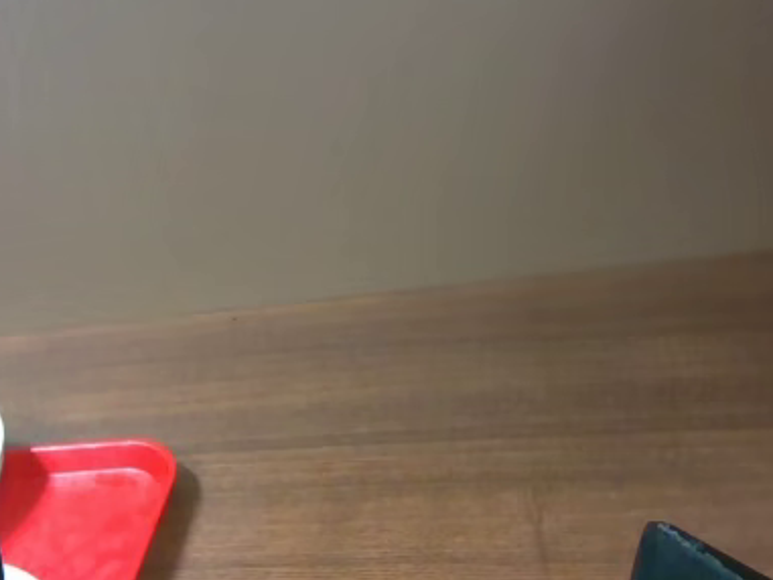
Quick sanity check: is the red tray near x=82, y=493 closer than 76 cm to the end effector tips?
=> yes
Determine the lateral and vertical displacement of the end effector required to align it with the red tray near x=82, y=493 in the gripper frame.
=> 15.1 cm to the left, 20.8 cm down
